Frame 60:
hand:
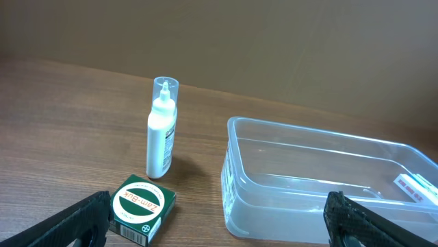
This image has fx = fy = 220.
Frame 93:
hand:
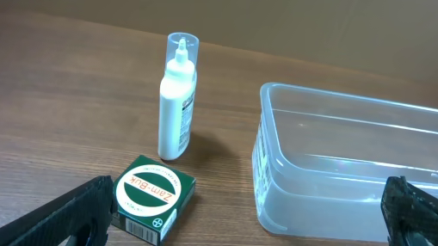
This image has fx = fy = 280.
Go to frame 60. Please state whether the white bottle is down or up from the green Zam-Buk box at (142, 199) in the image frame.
Up
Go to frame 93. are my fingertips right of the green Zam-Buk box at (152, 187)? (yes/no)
Yes
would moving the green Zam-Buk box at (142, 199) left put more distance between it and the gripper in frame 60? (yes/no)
Yes
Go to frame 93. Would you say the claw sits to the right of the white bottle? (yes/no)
Yes
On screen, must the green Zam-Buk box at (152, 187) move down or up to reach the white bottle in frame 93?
Up
